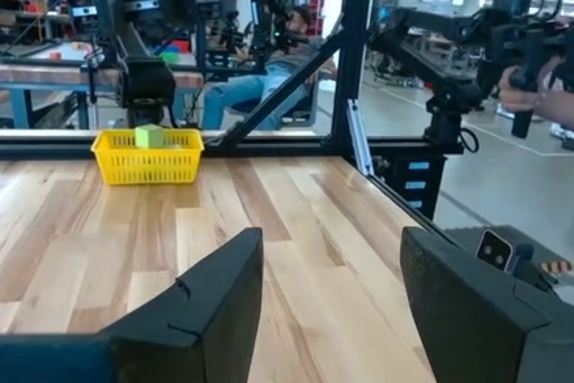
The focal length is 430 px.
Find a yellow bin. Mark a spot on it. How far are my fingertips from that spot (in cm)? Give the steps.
Where the fingertips would meet: pixel (339, 249), depth ≈ 11.0 cm
Yellow bin: pixel (132, 165), depth ≈ 60.4 cm
Forward = object depth - fingertip depth = 60.4 - 11.0 = 49.4 cm
Right of the fingertips ≈ -24.9 cm
Down from the fingertips ≈ -3.3 cm
Straight-line distance = √(forward² + right² + down²) = √(49.4² + (-24.9)² + (-3.3)²) = 55.4 cm
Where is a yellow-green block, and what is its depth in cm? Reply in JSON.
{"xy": [149, 133], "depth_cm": 64.6}
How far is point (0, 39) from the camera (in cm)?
394.6
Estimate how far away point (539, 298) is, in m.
0.068
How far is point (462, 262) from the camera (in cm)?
8.3
